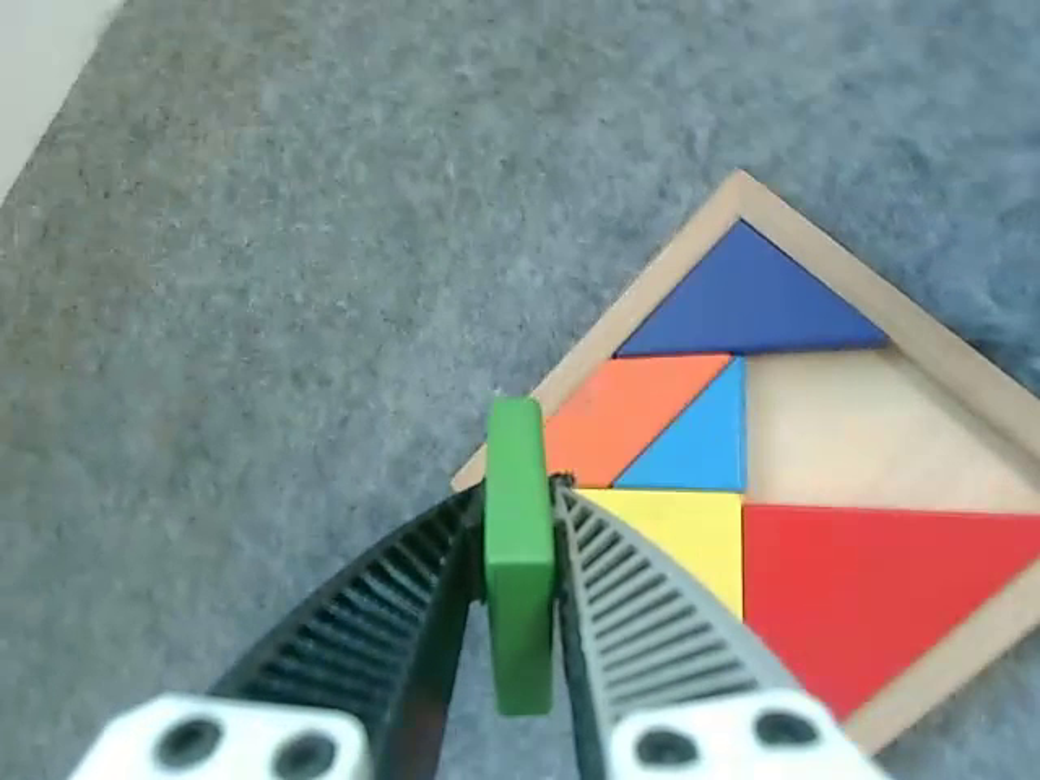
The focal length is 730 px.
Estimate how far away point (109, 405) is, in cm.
31.0
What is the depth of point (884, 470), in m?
0.178
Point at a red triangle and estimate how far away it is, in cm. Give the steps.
Pixel: (853, 592)
Opposite edges: (886, 681), (892, 511)
Apparent size = sqrt((892 - 886)^2 + (681 - 511)^2) = 170 px
True size: about 3.9 cm
Distance = focal length * true size / apparent size = 730 * 3.9 / 170 = 16.7 cm
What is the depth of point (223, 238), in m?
0.290
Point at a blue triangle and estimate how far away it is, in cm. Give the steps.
Pixel: (745, 301)
Opposite edges: (750, 226), (752, 353)
Apparent size = sqrt((752 - 750)^2 + (353 - 226)^2) = 127 px
True size: about 3.3 cm
Distance = focal length * true size / apparent size = 730 * 3.3 / 127 = 19.0 cm
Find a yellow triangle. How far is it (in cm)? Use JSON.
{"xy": [694, 527], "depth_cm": 19.0}
